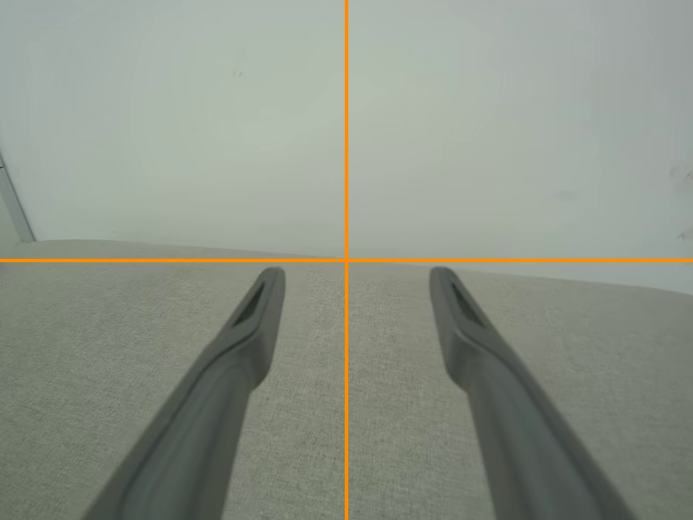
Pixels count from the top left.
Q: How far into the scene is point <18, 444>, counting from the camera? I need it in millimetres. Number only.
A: 240
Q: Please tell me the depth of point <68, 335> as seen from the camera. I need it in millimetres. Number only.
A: 343
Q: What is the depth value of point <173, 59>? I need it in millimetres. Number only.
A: 636
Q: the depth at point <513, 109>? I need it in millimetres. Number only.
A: 539
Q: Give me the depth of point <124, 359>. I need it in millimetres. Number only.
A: 311
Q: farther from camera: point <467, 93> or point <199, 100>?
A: point <199, 100>
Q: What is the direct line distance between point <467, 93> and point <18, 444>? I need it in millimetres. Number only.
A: 642
